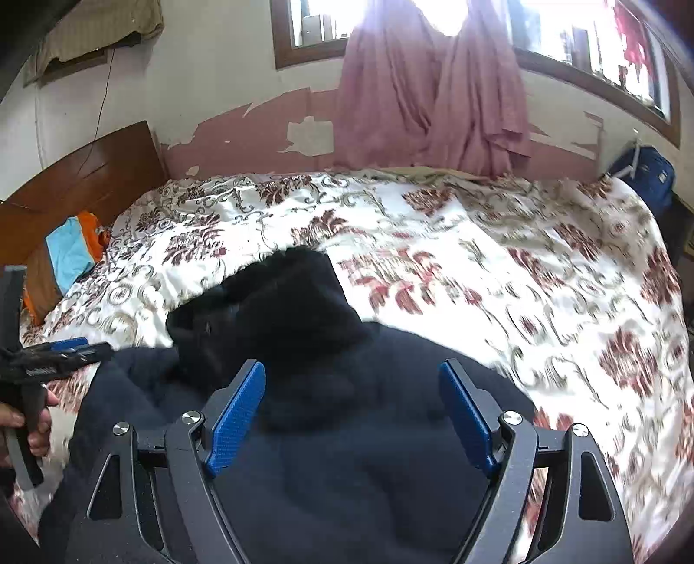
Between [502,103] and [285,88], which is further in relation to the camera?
[285,88]

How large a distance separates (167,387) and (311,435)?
0.20 metres

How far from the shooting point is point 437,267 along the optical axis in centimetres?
35.4

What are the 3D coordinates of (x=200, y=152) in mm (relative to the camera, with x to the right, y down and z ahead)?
(-771, -722, 1075)

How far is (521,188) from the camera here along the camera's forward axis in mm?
651

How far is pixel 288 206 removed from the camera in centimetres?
68.9

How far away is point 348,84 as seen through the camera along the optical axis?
2.370 ft

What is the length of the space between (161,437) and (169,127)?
1.62m

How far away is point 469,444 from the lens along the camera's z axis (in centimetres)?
7.4

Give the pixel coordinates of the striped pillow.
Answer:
[65, 260]

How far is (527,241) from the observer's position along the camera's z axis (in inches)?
19.49

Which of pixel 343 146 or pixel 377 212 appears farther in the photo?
pixel 343 146

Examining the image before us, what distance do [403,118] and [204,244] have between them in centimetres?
71.5

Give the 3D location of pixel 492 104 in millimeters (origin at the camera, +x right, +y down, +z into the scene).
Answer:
(440, -584, 584)

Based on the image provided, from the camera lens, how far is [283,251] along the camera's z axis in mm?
227

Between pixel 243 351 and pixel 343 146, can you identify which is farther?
pixel 343 146

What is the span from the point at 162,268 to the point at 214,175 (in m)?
0.96

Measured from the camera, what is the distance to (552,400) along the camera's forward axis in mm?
231
